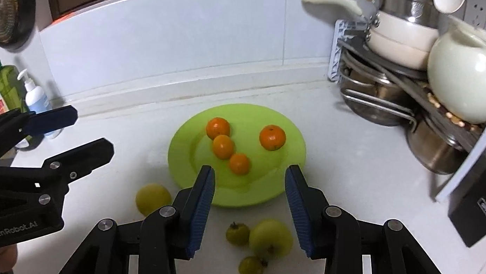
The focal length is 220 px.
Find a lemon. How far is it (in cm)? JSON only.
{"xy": [152, 196], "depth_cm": 23.8}
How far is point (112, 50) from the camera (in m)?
0.387
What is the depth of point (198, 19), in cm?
40.0
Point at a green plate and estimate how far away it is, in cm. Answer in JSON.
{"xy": [189, 152], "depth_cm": 34.1}
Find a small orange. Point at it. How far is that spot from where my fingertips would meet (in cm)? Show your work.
Where the fingertips would meet: at (251, 172), depth ~ 12.9 cm
Small orange: at (273, 136), depth ~ 33.3 cm
Ahead = object depth - fingertip depth = 33.3 - 12.9 = 20.4 cm
Right of the fingertips ~ 3.5 cm
Down from the fingertips ~ 0.0 cm
Distance = sqrt(ahead**2 + right**2 + down**2) = sqrt(20.4**2 + 3.5**2 + 0.0**2) = 20.7 cm
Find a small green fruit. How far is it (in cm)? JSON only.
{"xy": [238, 234], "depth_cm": 22.0}
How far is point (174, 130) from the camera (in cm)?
40.1
